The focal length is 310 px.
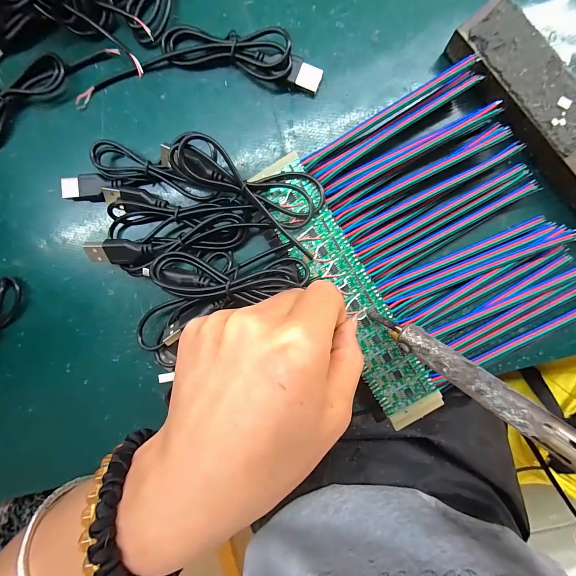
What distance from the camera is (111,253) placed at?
7.28 inches

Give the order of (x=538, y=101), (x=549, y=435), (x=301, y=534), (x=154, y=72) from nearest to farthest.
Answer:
1. (x=549, y=435)
2. (x=538, y=101)
3. (x=154, y=72)
4. (x=301, y=534)

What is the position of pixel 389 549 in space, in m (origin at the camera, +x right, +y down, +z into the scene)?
(0.072, 0.185, 0.221)

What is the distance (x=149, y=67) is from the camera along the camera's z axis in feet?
0.615

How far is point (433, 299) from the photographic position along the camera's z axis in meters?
0.182

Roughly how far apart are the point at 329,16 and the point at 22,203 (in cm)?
22.2

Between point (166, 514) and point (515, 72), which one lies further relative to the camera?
point (515, 72)

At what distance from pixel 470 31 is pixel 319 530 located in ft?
1.129

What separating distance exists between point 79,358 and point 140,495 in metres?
0.124

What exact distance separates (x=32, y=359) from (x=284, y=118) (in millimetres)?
230

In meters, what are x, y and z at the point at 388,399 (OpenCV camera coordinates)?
(0.060, 0.066, 0.184)

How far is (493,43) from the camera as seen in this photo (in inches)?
6.04

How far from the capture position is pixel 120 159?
0.663 feet

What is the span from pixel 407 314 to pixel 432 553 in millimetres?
170

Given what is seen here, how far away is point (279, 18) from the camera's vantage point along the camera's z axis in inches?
7.07

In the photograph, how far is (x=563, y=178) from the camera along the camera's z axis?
16.2 cm

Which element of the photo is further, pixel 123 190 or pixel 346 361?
pixel 123 190

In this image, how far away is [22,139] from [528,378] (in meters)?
0.932

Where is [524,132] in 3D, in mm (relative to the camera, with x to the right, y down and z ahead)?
(124, -81, 163)

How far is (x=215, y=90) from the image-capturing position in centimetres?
18.6

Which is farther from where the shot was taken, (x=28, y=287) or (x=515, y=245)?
(x=28, y=287)

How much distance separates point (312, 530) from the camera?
256 mm

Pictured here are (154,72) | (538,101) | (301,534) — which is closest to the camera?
(538,101)
